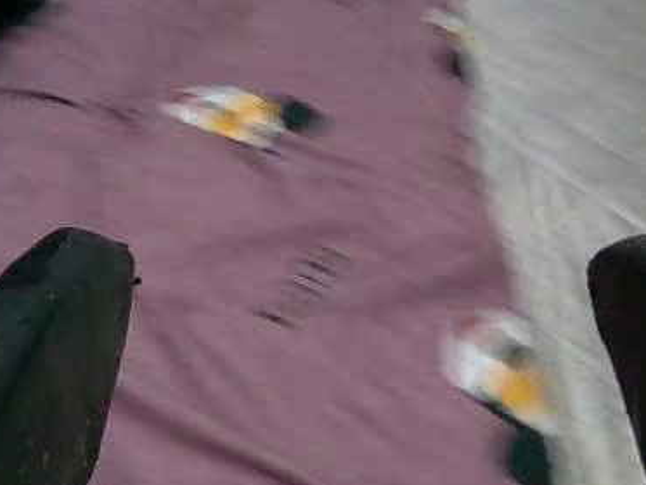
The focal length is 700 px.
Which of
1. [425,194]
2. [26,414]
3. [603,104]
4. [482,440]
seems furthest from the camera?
[603,104]

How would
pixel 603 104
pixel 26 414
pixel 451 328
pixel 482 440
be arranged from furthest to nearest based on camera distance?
pixel 603 104 → pixel 451 328 → pixel 482 440 → pixel 26 414

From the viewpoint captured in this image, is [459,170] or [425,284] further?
[459,170]

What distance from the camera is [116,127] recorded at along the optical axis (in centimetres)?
61.5

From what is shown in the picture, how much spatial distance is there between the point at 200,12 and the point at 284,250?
369 millimetres

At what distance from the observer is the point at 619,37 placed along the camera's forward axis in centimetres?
97.2

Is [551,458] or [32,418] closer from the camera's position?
[32,418]

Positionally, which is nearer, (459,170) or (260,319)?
(260,319)

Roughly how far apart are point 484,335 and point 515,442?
0.085 metres

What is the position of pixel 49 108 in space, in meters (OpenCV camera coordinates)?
(-0.246, -0.120, 0.622)

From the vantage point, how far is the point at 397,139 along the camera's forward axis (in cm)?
66.3

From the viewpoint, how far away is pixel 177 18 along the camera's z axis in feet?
2.504

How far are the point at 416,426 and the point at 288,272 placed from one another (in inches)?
5.74

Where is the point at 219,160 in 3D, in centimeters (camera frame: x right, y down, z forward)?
(-8.9, -7.0, 59.7)

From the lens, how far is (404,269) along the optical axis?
545mm

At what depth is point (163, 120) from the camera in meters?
0.627

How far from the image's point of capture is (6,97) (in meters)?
0.627

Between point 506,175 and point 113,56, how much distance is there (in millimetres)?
409

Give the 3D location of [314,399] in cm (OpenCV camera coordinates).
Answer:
(-0.6, 9.9, 45.0)

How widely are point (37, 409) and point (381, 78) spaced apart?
696 millimetres

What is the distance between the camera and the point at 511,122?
77.2cm

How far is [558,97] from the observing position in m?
0.827

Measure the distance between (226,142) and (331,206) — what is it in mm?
116
